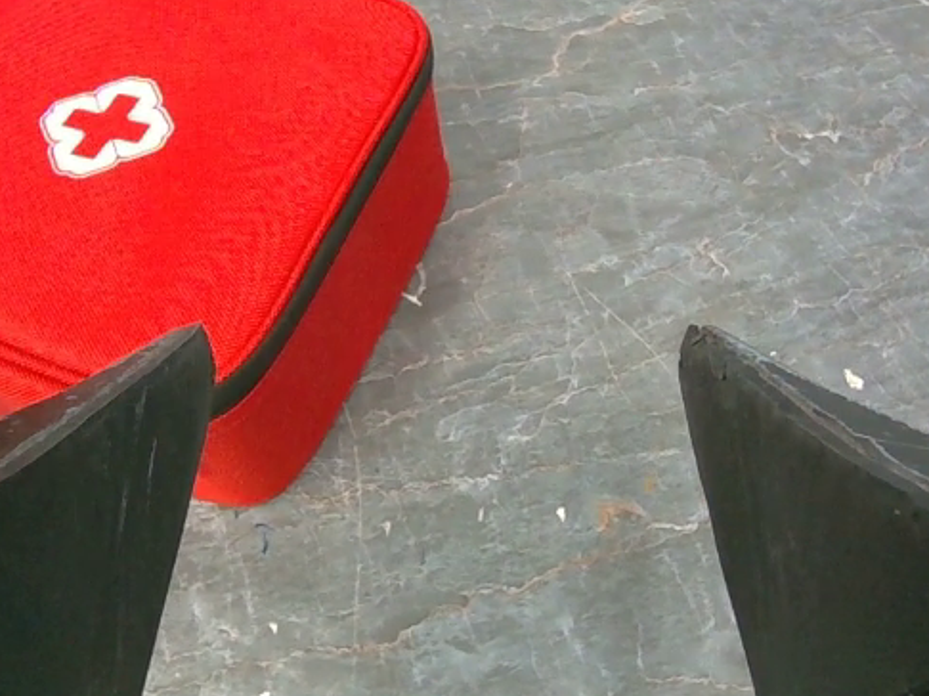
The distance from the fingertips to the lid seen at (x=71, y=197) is 25.1 cm.
